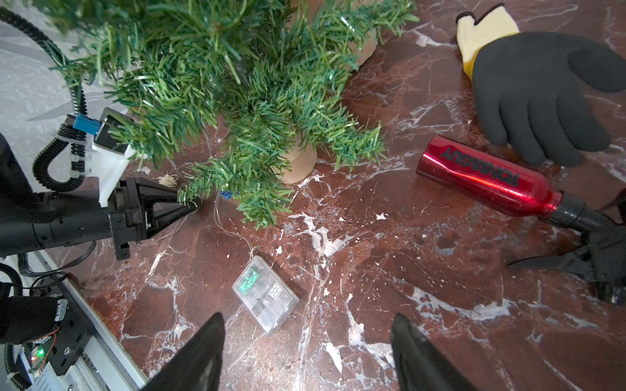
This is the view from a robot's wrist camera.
Check the distance from my fingertips to the glove near (522, 68). Round it. Say it as you would aloud.
Thirty-six centimetres

